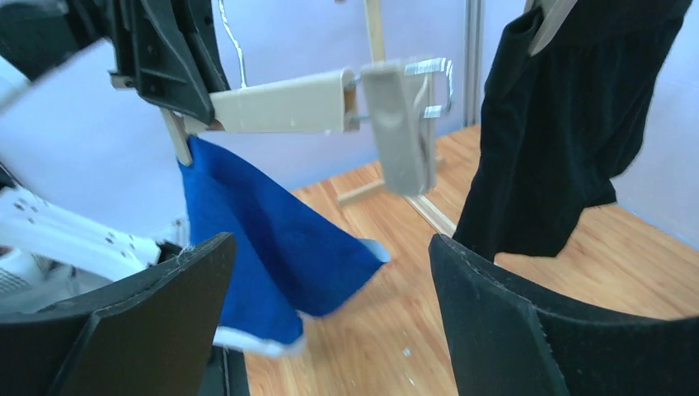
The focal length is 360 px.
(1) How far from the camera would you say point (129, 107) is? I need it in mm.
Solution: 672 millimeters.
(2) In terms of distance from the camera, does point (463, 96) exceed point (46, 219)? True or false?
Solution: True.
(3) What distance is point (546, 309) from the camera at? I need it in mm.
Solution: 71 millimeters.
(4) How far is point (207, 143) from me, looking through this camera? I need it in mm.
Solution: 300 millimeters.
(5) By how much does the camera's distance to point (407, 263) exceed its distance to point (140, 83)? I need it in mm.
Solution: 353 millimeters.
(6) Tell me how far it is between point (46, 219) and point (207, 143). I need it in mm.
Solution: 305 millimeters.
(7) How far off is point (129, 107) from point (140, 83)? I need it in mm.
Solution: 483 millimeters.
